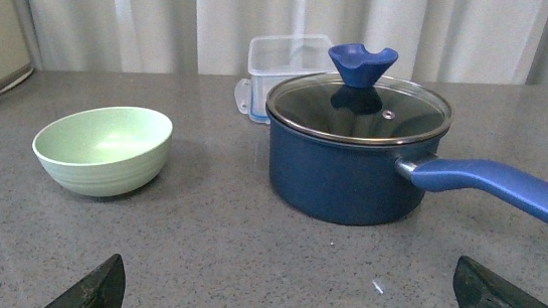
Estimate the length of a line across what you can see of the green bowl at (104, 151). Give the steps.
Physical size ≈ 12.4 cm
Edge pixels: (33, 151), (168, 151)
Size in the image = 168 - 33 = 135 px
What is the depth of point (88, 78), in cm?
74.0
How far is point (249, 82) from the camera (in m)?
0.672
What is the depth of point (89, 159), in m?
0.448
